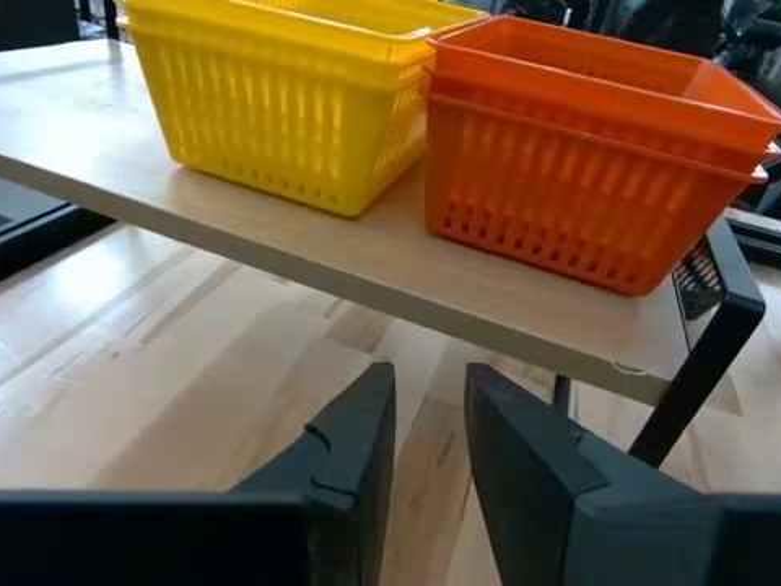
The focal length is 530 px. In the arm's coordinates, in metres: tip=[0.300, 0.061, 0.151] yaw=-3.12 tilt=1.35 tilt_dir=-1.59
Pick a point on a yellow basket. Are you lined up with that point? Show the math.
Yellow basket: pixel (290, 98)
Spot straight below the gripper: below the picture
Gap right in the picture ≈ -0.050 m
Gap up in the picture ≈ 0.118 m
Picture right, in the arm's axes = (cos(yaw), sin(yaw)) = (cos(-3.12), sin(-3.12)) = (-1.000, -0.022)
Picture up, in the arm's axes = (-sin(yaw), cos(yaw)) = (0.022, -1.000)
Move = gap right × picture right + gap up × picture up = -0.050 × (-1.000, -0.022) + 0.118 × (0.022, -1.000) = (0.053, -0.117) m
Goal = tip + move = (0.300, 0.061) + (0.053, -0.117) = (0.353, -0.056) m
Distance to move = √(0.053² + (-0.117)²) = 0.128 m
Lined up (within 0.02 m)? 0.128 ≥ 0.02, so no
